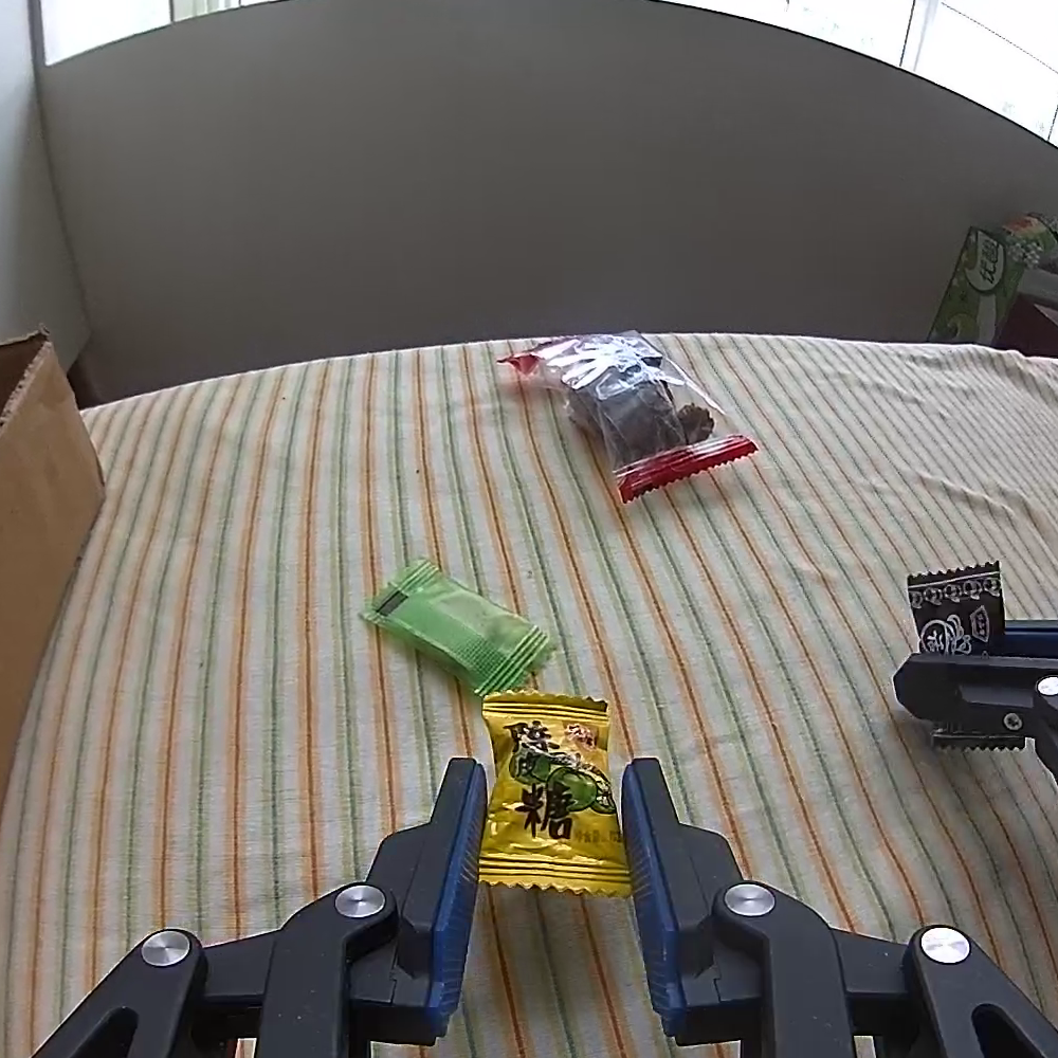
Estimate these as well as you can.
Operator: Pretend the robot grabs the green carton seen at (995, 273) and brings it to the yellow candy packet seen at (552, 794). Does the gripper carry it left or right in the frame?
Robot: left
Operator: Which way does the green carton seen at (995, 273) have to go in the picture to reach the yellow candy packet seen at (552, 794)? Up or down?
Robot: down
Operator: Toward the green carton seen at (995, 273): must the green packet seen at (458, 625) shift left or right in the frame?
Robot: right
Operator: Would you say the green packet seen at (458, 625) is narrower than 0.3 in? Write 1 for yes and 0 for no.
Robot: 0
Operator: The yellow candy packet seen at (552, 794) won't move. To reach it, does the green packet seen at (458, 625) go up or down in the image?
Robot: down
